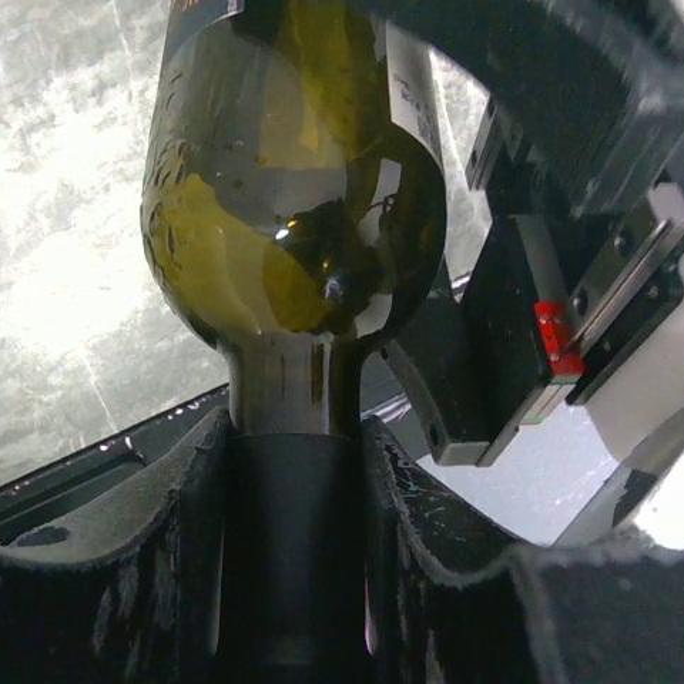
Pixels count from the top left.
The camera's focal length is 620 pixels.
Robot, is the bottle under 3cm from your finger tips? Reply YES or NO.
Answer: NO
